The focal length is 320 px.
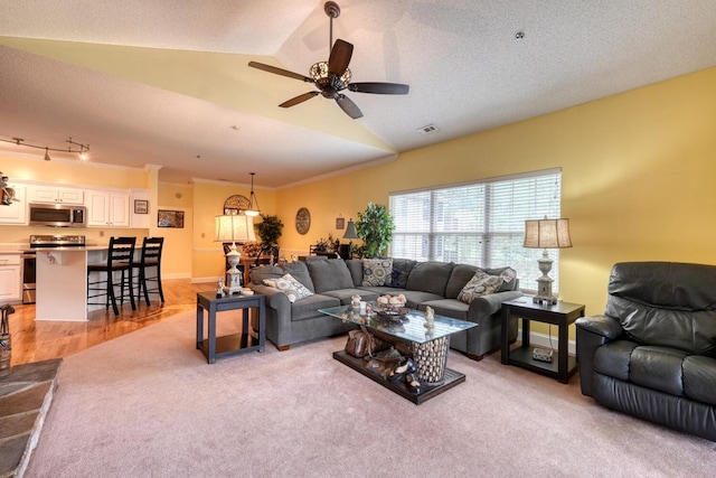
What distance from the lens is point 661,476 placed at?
1652mm

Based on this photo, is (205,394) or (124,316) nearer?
(205,394)

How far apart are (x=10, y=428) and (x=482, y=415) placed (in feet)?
9.28

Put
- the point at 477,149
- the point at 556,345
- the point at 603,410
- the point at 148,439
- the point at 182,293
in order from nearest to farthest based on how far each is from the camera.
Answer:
the point at 148,439 → the point at 603,410 → the point at 556,345 → the point at 477,149 → the point at 182,293

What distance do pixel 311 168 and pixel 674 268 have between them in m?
5.76

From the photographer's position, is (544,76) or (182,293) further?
(182,293)

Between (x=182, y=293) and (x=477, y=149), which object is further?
(x=182, y=293)

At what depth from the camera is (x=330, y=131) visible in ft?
15.1

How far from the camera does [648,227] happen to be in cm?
304

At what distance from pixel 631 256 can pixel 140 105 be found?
18.0ft

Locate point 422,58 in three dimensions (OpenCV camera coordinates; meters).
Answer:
(0.68, -1.90, 3.33)

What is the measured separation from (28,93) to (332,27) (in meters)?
3.23

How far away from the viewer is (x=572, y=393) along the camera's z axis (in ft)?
8.41

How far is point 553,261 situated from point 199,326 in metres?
4.02

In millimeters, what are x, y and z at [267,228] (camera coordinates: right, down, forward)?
(-2546, -285, 8930)

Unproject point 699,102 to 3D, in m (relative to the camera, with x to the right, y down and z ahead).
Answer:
(3.02, -1.21, 2.79)

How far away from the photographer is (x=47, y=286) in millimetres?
4391

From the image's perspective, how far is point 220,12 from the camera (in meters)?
2.87

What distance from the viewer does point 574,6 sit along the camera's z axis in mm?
2457

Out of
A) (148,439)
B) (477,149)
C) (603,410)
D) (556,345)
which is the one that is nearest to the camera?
(148,439)

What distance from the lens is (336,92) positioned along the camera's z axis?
8.76ft

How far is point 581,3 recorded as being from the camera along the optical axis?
7.97ft

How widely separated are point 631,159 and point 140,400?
15.8 feet
